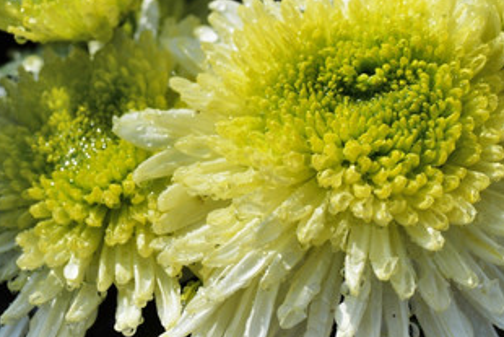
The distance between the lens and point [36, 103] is 31.4 cm.
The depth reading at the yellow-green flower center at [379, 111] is 28.3 cm.
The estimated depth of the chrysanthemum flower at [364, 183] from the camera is 27.7 cm.
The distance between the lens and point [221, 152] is 28.0 cm.
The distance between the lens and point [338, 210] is 27.3 cm.
